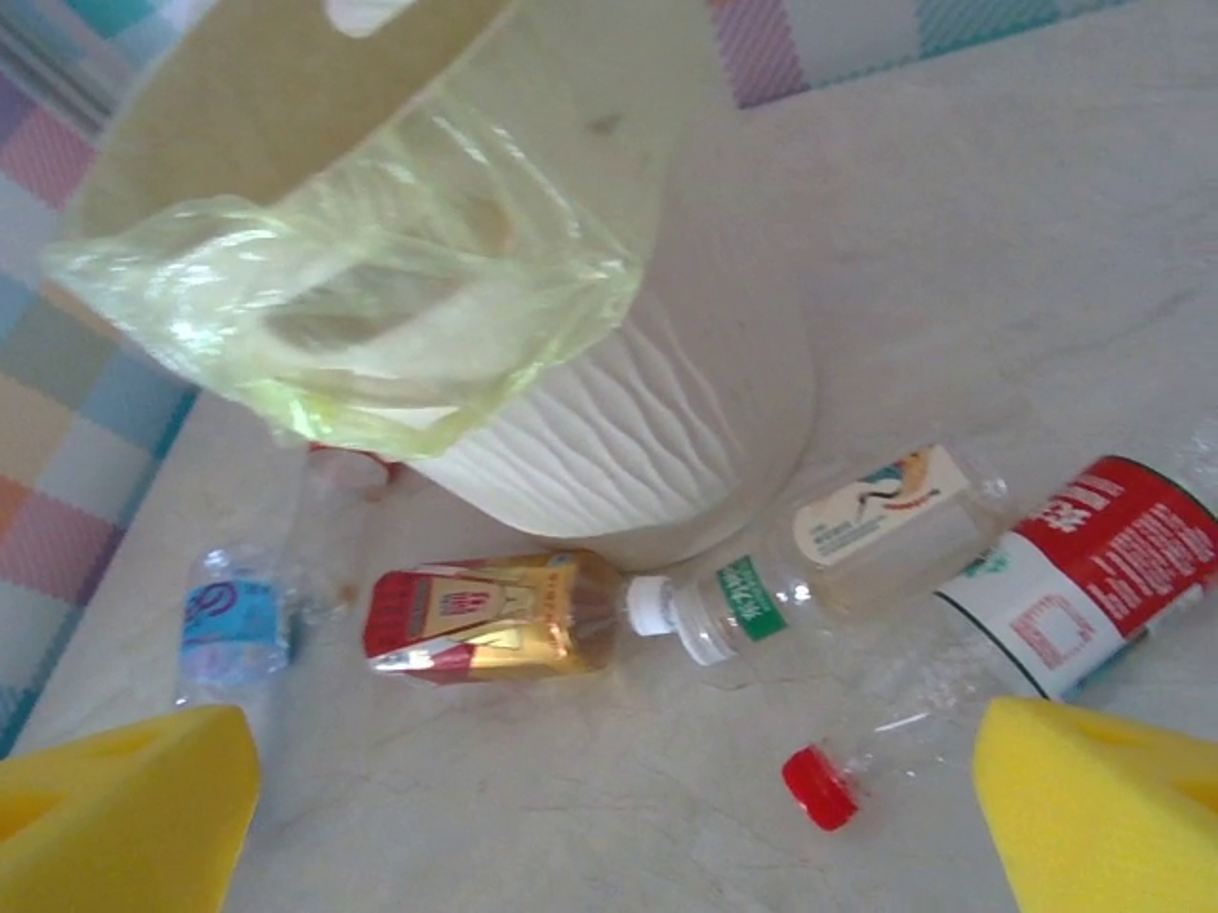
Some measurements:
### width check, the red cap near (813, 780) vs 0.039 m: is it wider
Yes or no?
no

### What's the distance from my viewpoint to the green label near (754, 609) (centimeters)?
The camera is 35.1 cm from the green label near (754, 609).

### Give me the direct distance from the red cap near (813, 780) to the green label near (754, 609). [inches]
approx 3.1 in

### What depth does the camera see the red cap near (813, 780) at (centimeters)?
That's 30.4 cm.

